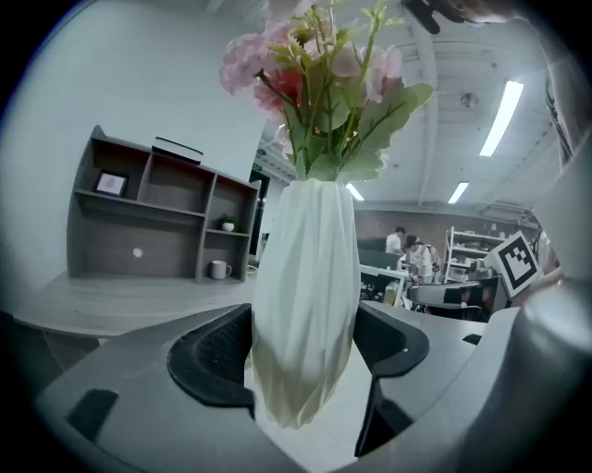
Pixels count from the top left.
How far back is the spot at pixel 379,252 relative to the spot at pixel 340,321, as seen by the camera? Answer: 1944 mm
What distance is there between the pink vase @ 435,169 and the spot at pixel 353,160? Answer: I can't answer that: there isn't a pink vase in the photo.
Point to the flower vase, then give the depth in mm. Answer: 305,267, 78 mm
